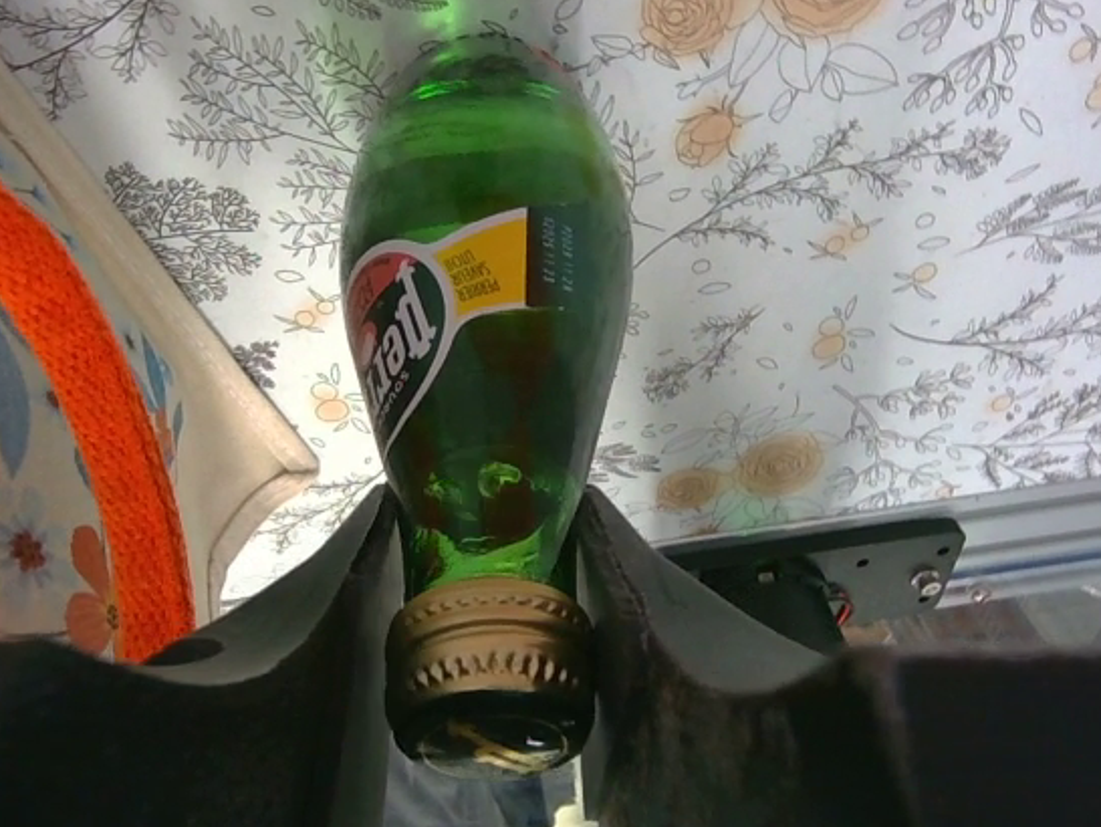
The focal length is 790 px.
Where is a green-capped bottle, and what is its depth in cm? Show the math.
Pixel: (488, 216)
Opposite edges: (368, 405), (603, 405)
Apparent span = 603 - 368 = 235 px
Physical span: about 4.0 cm
Depth = focal length * physical span / apparent span = 790 * 4.0 / 235 = 13.4 cm
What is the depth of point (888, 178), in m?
0.265
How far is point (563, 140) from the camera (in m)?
0.148
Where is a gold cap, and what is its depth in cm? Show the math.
Pixel: (488, 654)
Opposite edges: (388, 677), (591, 677)
Apparent span = 591 - 388 = 203 px
Physical span: about 2.7 cm
Depth = focal length * physical span / apparent span = 790 * 2.7 / 203 = 10.5 cm
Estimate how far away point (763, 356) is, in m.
0.310
